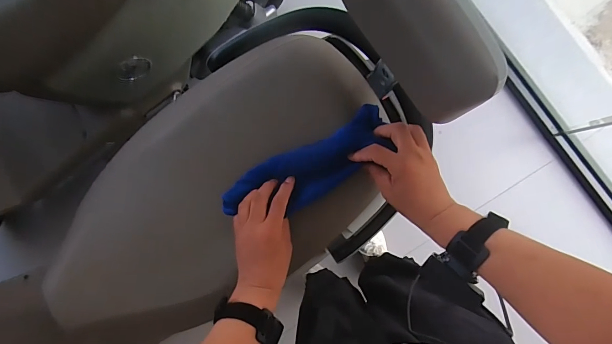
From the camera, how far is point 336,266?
1.213 m

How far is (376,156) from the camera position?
1.300ft

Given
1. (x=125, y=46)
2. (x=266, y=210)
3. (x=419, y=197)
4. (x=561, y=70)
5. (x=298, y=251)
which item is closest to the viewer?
(x=419, y=197)

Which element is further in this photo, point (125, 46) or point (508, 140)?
point (508, 140)

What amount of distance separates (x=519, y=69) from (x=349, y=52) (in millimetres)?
925

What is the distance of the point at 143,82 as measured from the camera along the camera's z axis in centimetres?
83.7

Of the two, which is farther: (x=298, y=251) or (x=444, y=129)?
(x=444, y=129)

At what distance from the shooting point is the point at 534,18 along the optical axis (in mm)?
1186

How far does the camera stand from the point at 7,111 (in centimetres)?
105.0

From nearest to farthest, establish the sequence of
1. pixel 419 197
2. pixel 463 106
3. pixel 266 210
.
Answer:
1. pixel 463 106
2. pixel 419 197
3. pixel 266 210

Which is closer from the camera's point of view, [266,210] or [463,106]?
[463,106]

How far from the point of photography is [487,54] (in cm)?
28.3

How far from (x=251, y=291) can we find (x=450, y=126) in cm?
111.2

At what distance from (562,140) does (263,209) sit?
1217 mm

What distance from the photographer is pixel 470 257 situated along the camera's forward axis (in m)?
0.343

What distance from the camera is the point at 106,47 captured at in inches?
28.40

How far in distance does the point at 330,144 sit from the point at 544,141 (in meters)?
1.130

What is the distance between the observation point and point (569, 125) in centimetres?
117.2

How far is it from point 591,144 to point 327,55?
1.625 meters

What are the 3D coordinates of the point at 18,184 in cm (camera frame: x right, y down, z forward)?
(-91.1, 4.1, 106.3)

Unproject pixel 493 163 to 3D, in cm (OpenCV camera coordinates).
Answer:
(72.4, -3.3, 129.0)

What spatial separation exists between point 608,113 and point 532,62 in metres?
0.324

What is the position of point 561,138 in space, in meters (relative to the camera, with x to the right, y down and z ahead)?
(0.896, -0.117, 1.172)
